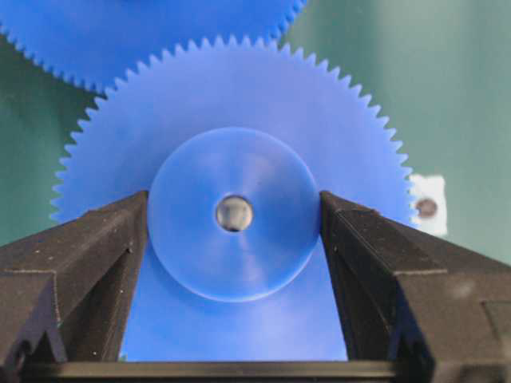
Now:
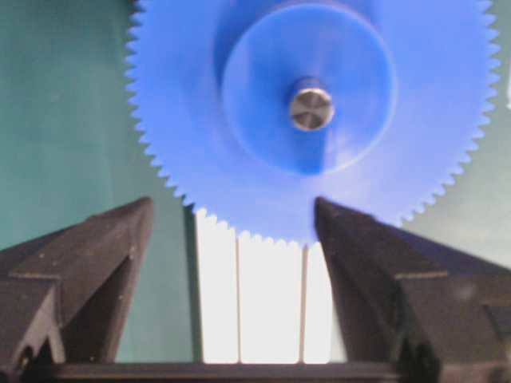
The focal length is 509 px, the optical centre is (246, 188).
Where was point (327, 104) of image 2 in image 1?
moved
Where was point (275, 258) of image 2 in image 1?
hidden
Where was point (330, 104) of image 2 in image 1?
moved
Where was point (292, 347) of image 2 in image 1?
hidden
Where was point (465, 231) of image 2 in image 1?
hidden
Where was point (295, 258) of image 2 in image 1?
hidden
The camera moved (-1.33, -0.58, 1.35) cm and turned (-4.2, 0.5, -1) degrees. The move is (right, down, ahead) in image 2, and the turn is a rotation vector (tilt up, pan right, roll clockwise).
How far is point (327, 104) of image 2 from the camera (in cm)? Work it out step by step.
Match in image 1: it moved, so can't triangulate
Depth ≈ 14.6 cm
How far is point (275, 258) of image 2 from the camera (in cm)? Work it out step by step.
Match in image 1: hidden, so can't triangulate
Depth ≈ 26.9 cm
